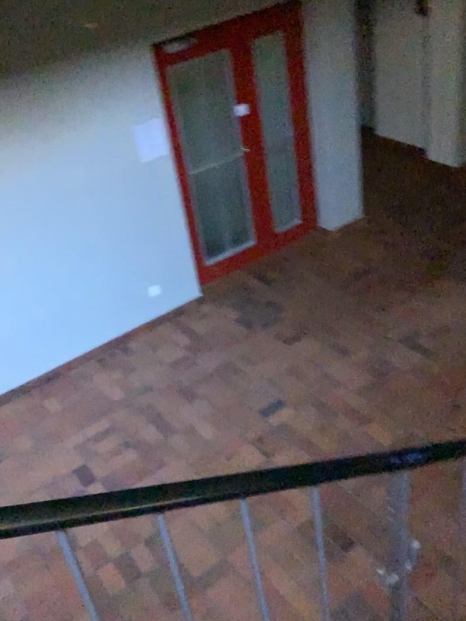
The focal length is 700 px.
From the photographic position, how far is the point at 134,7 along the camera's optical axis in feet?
15.1

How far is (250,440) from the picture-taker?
4642 mm

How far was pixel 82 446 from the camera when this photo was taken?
4797 mm

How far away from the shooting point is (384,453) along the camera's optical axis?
4.37 m

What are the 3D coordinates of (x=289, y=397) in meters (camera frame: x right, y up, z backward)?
(0.39, -0.61, -4.93)

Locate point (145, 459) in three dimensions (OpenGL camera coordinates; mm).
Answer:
(-576, -972, -4590)

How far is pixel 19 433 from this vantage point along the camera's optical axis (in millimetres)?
4946

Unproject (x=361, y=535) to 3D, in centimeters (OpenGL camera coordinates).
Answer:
(71, -123, -391)

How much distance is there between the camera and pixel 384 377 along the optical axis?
498 centimetres

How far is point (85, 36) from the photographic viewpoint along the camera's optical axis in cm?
448

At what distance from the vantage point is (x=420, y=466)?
4.25m

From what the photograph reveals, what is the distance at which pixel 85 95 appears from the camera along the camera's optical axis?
4.66 metres
